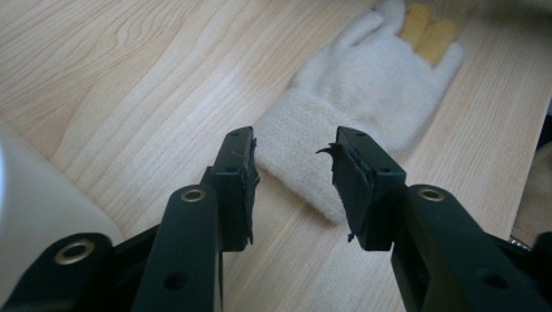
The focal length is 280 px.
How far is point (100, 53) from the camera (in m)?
0.190
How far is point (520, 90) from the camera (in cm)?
21.9
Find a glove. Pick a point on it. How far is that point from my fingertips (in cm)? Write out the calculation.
Where the fingertips would meet: at (288, 143), depth ~ 10.8 cm
Glove: at (366, 87), depth ~ 18.0 cm
Forward = object depth - fingertip depth = 18.0 - 10.8 = 7.2 cm
Right of the fingertips ~ 5.3 cm
Down from the fingertips ~ -3.9 cm
Total distance = sqrt(forward**2 + right**2 + down**2) = sqrt(7.2**2 + 5.3**2 + (-3.9)**2) = 9.8 cm
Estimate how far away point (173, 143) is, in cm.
16.7
